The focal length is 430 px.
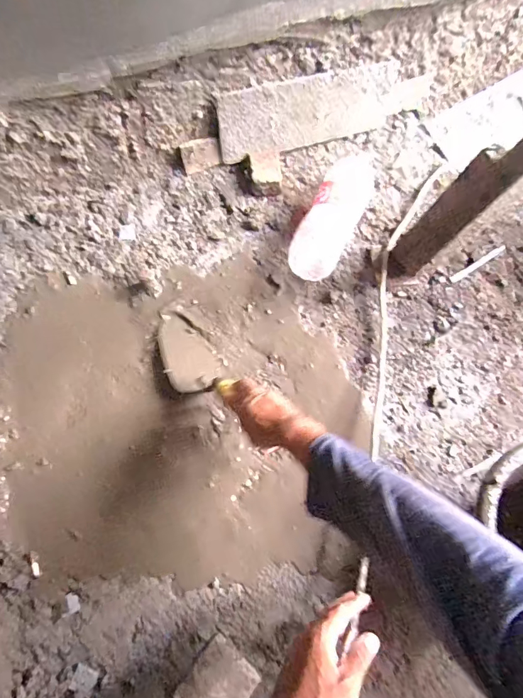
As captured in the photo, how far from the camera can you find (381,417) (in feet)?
2.306

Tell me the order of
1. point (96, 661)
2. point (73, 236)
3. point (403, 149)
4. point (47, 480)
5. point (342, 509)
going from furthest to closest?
point (403, 149) > point (73, 236) > point (47, 480) > point (96, 661) > point (342, 509)

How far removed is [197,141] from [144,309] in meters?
0.357

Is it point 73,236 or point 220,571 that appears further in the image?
point 73,236

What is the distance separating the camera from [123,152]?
81.3 centimetres

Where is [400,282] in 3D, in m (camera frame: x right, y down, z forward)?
(0.266, -0.127, 0.818)

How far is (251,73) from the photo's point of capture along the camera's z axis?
0.784 meters

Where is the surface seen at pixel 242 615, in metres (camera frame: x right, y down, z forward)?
(-0.026, 0.368, 0.591)

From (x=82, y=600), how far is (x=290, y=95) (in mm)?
935

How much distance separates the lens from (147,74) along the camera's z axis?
2.306ft

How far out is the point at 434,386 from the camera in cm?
73.1

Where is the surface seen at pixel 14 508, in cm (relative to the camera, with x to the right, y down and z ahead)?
(-36.6, 23.7, 63.6)

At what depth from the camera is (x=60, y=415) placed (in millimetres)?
703

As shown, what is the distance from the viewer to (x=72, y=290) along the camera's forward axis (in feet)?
2.615

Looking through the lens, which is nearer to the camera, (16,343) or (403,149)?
(16,343)

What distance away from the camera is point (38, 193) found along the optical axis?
81.1cm

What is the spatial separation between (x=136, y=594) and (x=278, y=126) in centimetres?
88.0

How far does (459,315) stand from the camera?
0.791m

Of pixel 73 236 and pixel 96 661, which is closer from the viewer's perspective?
pixel 96 661

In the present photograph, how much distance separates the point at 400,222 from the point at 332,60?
0.339 meters

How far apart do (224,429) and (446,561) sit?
43.0 centimetres

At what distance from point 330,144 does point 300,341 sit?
0.489m

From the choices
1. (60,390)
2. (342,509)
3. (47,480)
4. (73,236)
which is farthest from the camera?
(73,236)
